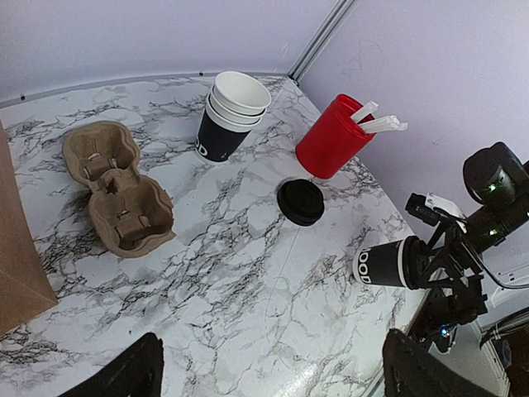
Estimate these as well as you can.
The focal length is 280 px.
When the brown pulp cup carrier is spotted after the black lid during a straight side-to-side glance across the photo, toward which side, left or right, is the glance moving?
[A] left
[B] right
A

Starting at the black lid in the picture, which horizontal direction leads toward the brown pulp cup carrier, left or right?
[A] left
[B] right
A

